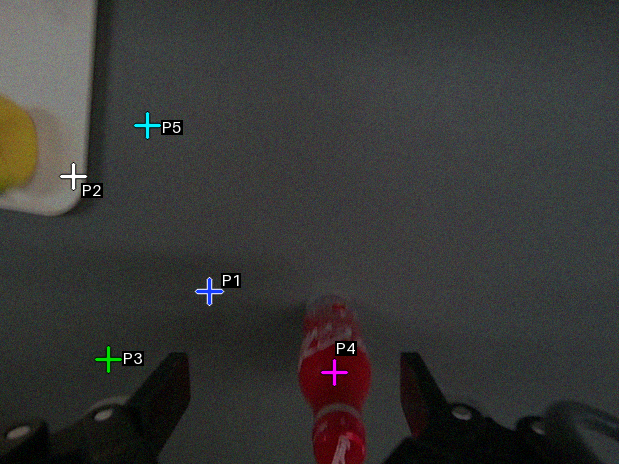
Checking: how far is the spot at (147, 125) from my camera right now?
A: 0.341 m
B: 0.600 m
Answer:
A
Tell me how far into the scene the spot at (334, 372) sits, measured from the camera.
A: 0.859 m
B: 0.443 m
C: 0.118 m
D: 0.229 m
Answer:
D
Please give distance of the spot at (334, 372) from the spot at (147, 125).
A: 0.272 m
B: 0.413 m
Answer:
A
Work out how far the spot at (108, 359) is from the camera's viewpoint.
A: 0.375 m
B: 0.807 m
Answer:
A
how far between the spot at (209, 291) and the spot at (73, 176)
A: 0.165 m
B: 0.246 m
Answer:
A
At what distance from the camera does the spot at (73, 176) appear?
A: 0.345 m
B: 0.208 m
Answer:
A
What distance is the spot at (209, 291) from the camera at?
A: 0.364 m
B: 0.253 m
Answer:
A
